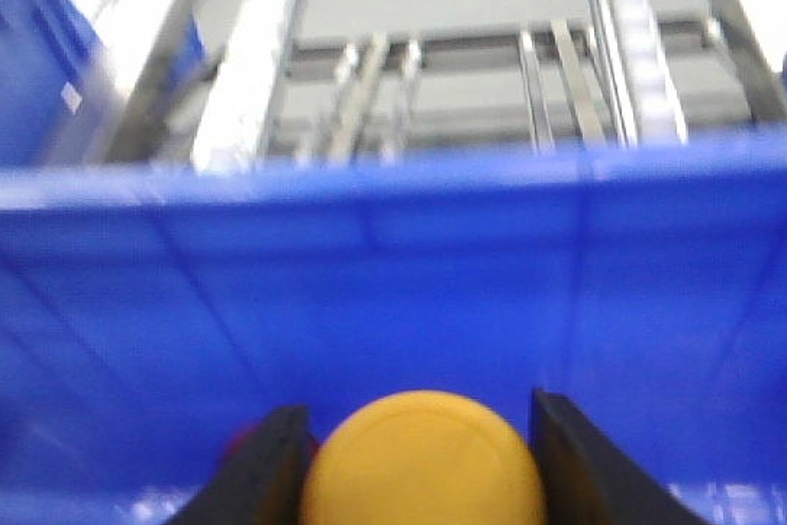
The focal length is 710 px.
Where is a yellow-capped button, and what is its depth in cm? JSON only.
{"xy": [425, 503], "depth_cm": 10.1}
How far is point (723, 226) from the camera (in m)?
0.234
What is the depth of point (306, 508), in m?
0.100
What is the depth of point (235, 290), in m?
0.269
